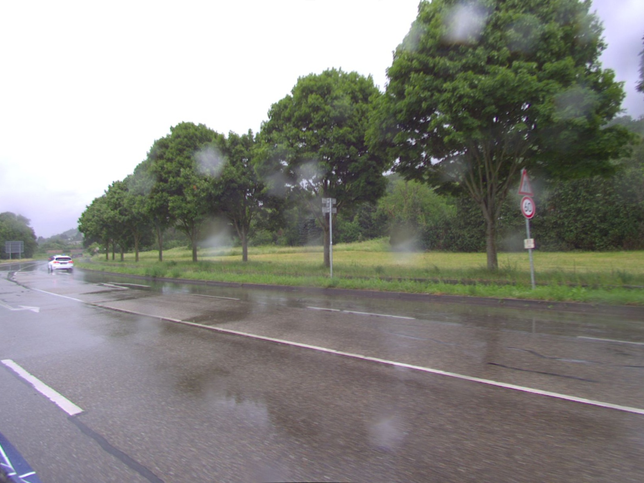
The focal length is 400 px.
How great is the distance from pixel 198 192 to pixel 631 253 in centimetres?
3544

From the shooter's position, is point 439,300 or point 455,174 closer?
point 439,300

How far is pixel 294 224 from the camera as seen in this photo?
99.0ft

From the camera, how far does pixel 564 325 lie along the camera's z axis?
9.86m

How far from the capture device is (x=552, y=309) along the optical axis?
32.0ft

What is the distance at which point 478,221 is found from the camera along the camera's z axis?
154 ft

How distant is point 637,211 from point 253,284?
127 ft

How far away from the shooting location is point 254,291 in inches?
670

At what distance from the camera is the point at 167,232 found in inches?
1739

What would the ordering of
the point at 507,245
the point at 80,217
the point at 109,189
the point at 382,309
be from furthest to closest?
the point at 80,217, the point at 109,189, the point at 507,245, the point at 382,309

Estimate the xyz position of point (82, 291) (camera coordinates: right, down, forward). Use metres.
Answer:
(-10.34, 2.08, 17.09)

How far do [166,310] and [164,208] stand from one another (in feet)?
85.6

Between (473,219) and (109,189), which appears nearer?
(473,219)

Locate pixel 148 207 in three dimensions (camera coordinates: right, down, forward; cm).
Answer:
(-1529, -287, 3498)

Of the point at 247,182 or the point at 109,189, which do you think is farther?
the point at 109,189

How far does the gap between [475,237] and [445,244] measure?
11.8ft

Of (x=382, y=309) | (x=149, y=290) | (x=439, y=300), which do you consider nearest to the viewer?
(x=439, y=300)

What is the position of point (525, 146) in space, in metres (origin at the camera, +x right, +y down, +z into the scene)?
(7.87, -3.58, 15.75)

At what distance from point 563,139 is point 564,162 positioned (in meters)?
2.44

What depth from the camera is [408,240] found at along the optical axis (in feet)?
174

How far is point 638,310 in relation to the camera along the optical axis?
8.76 m

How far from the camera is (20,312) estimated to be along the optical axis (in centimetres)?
1040

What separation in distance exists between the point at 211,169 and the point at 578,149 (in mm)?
22685
